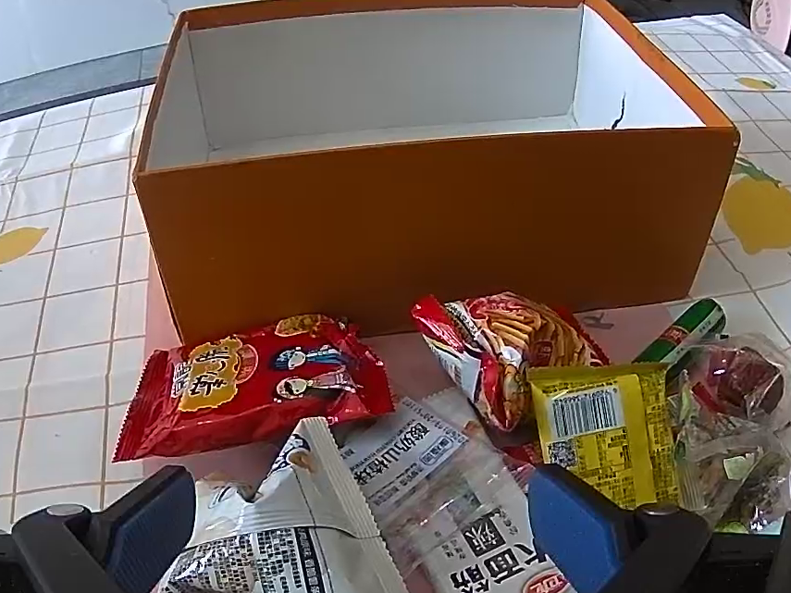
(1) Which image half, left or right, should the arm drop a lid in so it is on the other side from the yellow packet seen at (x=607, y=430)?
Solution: left
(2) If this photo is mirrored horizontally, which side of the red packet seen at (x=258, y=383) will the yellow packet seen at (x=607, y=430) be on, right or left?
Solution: left
